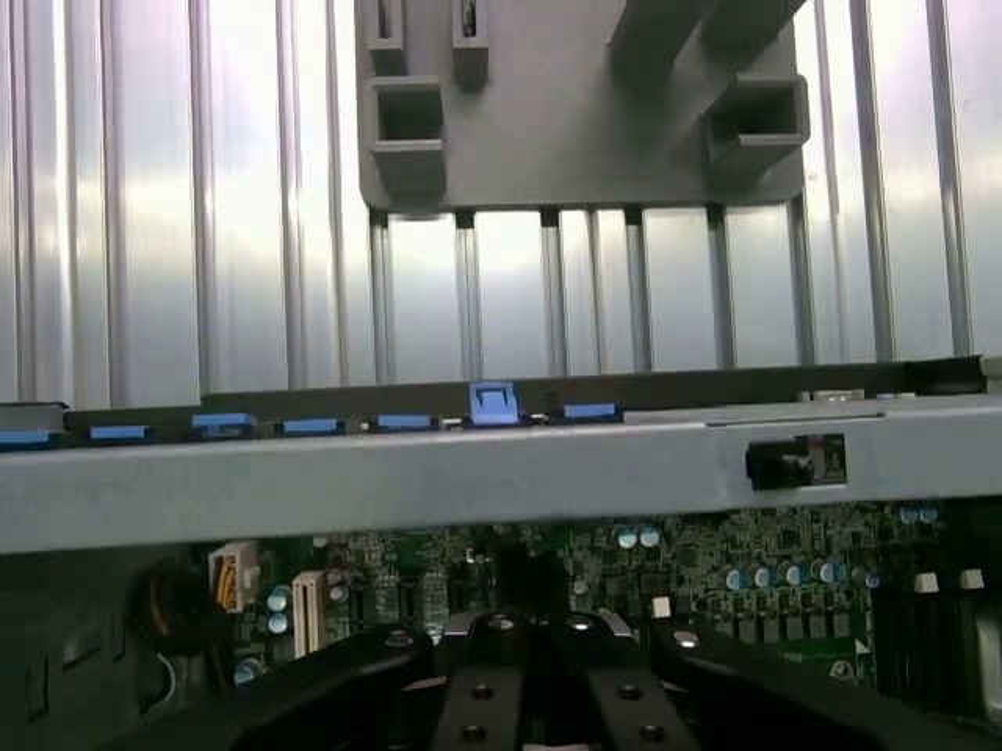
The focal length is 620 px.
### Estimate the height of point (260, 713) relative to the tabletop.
About 0.199 m.

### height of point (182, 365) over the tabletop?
About 0.000 m.

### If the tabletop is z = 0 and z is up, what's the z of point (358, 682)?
About 0.188 m.

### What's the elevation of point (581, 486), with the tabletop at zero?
About 0.169 m.

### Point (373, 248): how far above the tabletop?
About 0.000 m.

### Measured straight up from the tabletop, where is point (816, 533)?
About 0.020 m.

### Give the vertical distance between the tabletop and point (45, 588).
About 0.119 m.

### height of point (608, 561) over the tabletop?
About 0.020 m.

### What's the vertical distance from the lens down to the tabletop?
About 0.283 m.

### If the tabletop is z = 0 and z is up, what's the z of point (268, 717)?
About 0.199 m.

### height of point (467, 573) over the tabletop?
About 0.019 m.

